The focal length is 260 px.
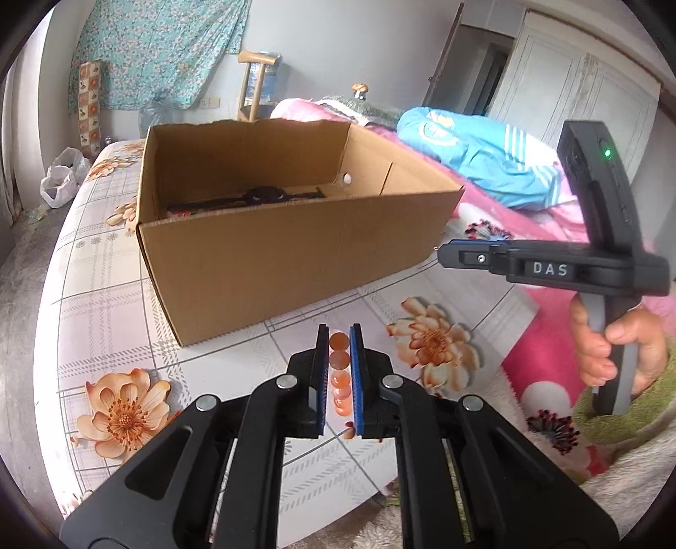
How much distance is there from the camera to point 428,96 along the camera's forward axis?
6.646 feet

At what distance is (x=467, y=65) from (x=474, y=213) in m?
3.551

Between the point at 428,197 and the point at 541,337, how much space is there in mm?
270

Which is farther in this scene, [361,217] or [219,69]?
[219,69]

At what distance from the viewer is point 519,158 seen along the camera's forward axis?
645 millimetres

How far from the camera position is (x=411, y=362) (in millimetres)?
216

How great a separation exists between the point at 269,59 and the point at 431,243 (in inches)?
38.20

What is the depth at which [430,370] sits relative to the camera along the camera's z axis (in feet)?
0.700

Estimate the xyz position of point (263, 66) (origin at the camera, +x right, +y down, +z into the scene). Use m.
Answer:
(-0.303, -0.803, 0.764)

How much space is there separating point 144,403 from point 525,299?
0.445m

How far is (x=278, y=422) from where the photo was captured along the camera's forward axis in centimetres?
6.2

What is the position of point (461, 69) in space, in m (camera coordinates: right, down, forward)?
(1.596, -2.614, 2.373)

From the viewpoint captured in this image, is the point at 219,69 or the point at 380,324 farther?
the point at 219,69

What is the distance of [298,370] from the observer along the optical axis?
3.41 inches

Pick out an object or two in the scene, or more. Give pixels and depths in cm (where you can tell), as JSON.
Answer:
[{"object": "wooden chair", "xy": [257, 93], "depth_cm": 84.0}, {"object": "orange bead bracelet", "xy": [340, 376]}, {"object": "blue garment", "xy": [477, 160], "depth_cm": 62.9}, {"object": "plastic bag", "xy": [63, 181]}, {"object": "open cardboard box", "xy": [295, 253], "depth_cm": 17.0}]

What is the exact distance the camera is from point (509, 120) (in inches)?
76.19

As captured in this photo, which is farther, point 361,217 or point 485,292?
point 485,292

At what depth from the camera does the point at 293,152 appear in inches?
13.64
